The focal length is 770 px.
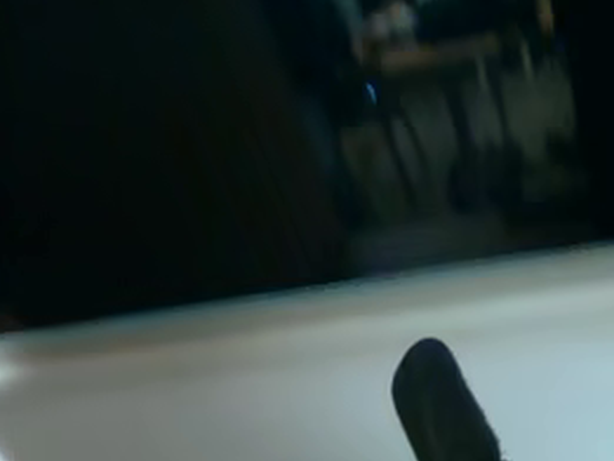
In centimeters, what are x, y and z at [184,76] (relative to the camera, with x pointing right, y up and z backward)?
(-8.2, 10.9, -57.7)

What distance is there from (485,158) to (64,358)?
368mm

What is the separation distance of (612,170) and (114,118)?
36.7cm

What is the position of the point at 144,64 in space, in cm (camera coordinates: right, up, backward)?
(-11.0, 11.7, -58.3)

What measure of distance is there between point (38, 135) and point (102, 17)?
11.3cm

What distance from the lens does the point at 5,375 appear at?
0.672m

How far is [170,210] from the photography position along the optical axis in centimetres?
63.2

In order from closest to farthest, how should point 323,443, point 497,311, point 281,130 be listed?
1. point 497,311
2. point 281,130
3. point 323,443

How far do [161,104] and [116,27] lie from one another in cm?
5.9

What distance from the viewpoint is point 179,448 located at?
67.1cm

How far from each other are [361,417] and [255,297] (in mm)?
127

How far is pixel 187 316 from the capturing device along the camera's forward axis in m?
0.635

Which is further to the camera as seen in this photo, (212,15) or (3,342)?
(3,342)

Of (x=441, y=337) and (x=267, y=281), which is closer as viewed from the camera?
(x=441, y=337)

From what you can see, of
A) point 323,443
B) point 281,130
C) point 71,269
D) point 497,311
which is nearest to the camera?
point 497,311

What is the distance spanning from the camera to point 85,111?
2.018 ft

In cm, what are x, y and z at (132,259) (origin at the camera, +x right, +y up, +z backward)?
(-13.6, -2.5, -66.5)

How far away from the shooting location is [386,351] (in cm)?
56.3

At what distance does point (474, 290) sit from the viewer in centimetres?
53.3

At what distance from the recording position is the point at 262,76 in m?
0.560

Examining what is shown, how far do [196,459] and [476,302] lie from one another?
0.292 meters

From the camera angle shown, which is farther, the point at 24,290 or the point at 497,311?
the point at 24,290

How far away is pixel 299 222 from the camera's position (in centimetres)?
60.2
